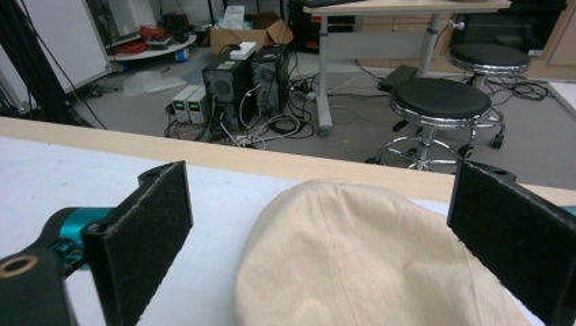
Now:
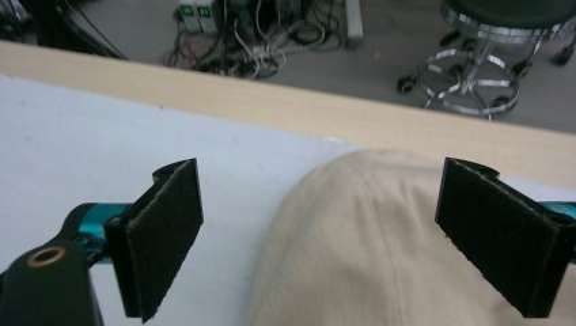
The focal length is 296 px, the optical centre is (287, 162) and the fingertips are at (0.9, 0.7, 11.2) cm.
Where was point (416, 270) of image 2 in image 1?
[348, 243]
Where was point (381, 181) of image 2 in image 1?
[322, 187]
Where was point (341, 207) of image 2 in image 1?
[298, 200]
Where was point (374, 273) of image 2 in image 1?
[319, 240]
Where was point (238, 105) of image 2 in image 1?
[228, 161]
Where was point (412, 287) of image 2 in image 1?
[346, 254]
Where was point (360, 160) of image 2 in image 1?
[312, 180]
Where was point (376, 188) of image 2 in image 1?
[320, 191]
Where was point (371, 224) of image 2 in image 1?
[316, 211]
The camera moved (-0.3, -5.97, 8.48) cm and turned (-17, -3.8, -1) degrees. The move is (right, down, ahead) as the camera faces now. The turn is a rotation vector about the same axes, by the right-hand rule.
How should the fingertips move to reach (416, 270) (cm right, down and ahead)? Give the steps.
In image 1: (348, 243)
Lens distortion: small
With the camera's turn undone = (348, 243) rotated by (17, 3.8, 1) degrees = (366, 155)
Shift in y = 155 - 270 = -115 px
Pixels from centre = 155 - 162 = -7 px
Depth = (focal length * move down - pixels from centre * move ahead) / shift = (296 * (-5.97) - (-7) * 8.48) / (-115) = (-1767.12 - (-59.36)) / (-115) = -1707.76 / (-115) = 14.9 cm
Right of the camera = (x - centre x) * depth / focal length = (416 - 287) * 14.9 / 296 = 6.5 cm
Down from the camera = (y - centre y) * depth / focal length = (270 - 162) * 14.9 / 296 = 5.4 cm
Offset = (right, down, depth) - fingertips = (6.5, 5.4, 14.9) - (0.9, 0.7, 11.2) = (5.6, 4.7, 3.7) cm
Between the fingers? no
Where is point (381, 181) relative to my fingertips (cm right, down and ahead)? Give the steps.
In image 1: (322, 187)
Lens distortion: small
With the camera's turn undone = (322, 187) rotated by (17, 3.8, 1) degrees = (343, 99)
Shift in y = 99 - 181 = -82 px
Pixels from centre = 99 - 162 = -63 px
Depth = (focal length * move down - pixels from centre * move ahead) / shift = (296 * (-5.97) - (-63) * 8.48) / (-82) = (-1767.12 - (-534.24)) / (-82) = -1232.88 / (-82) = 15.0 cm
Right of the camera = (x - centre x) * depth / focal length = (381 - 287) * 15.0 / 296 = 4.8 cm
Down from the camera = (y - centre y) * depth / focal length = (181 - 162) * 15.0 / 296 = 1.0 cm
Offset = (right, down, depth) - fingertips = (4.8, 1.0, 15.0) - (0.9, 0.7, 11.2) = (3.9, 0.3, 3.8) cm
Between the fingers? no
